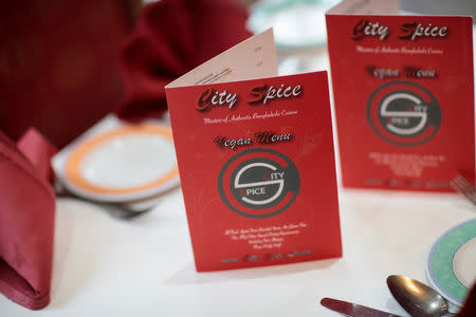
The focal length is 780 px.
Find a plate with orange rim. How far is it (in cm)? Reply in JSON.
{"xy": [120, 162], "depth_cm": 103.4}
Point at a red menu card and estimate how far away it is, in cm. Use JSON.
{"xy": [255, 161], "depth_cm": 75.0}
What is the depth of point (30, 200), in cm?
83.7
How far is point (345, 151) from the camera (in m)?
0.867
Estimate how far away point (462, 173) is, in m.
0.841
